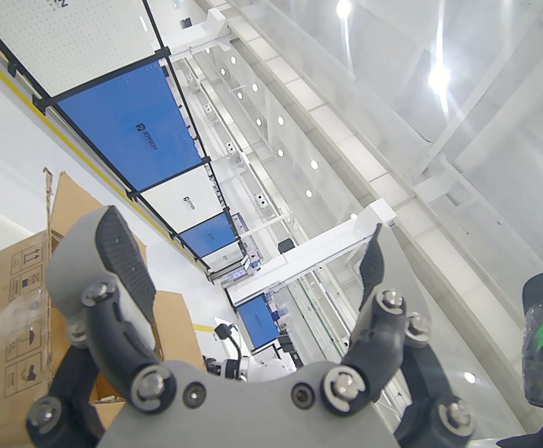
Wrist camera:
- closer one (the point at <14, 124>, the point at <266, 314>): The point at <14, 124>.
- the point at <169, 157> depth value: 3.06 meters.
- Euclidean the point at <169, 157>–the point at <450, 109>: 5.77 meters.
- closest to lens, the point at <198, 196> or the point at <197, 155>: The point at <197, 155>.
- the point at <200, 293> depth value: 4.78 meters.
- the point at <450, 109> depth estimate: 5.44 meters.
